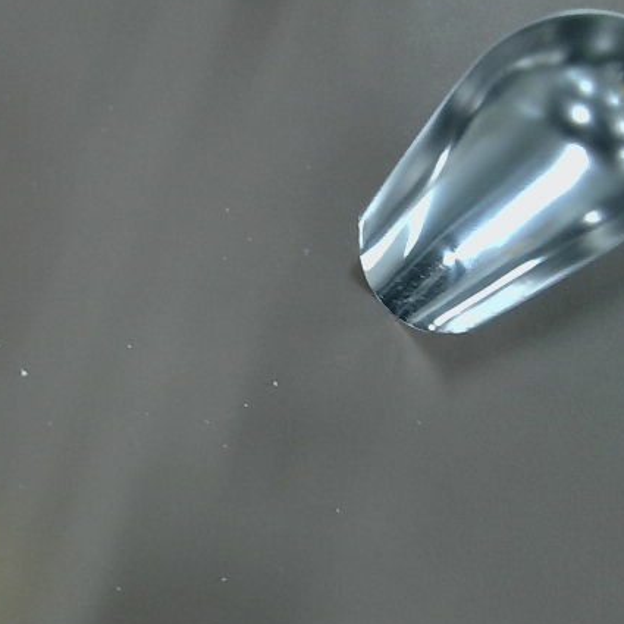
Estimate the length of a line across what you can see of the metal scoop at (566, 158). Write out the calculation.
Actual size ≈ 9.6 cm
Opposite edges: (496, 44), (618, 243)
Size in pixels = √((618 - 496)² + (243 - 44)²) = 233 px
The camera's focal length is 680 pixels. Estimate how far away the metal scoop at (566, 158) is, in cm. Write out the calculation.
Distance = focal length × actual size / size in pixels = 680 × 9.6 / 233 = 28.0 cm
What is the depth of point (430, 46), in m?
0.33
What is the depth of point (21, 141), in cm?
34.2
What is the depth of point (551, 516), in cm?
28.0
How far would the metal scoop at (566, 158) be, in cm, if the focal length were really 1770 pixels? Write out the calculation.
Distance = focal length × actual size / size in pixels = 1770 × 9.6 / 233 = 72.9 cm
